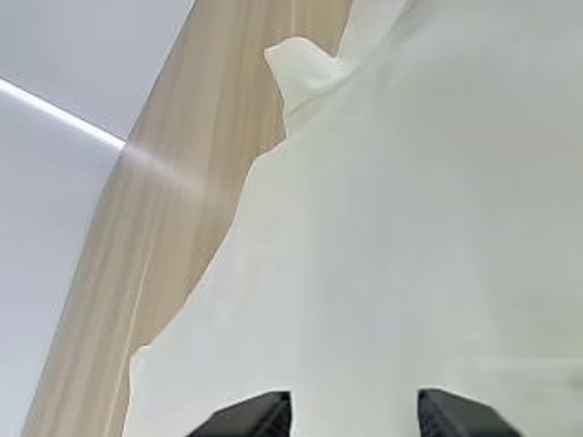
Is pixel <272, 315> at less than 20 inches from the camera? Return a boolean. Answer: True
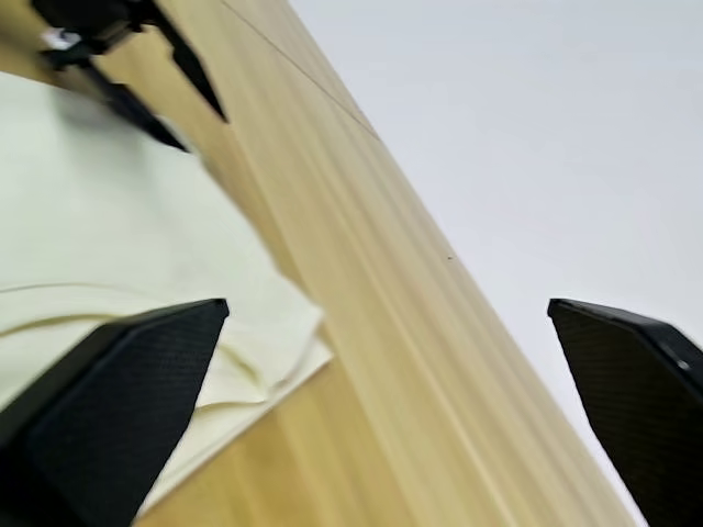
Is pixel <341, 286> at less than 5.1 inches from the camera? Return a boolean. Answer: False
